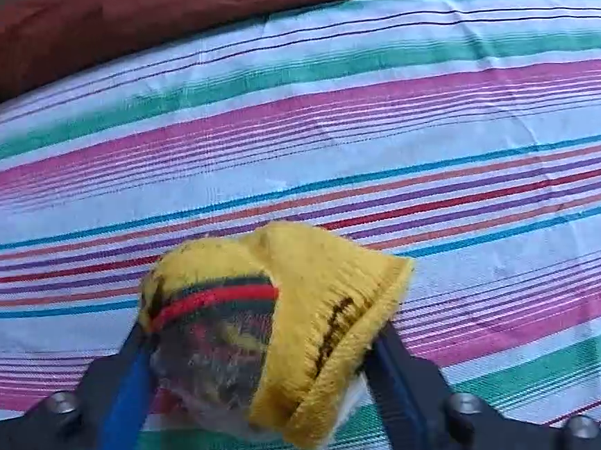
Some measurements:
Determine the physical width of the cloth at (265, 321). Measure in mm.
56 mm

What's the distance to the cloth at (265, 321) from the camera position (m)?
0.098 m

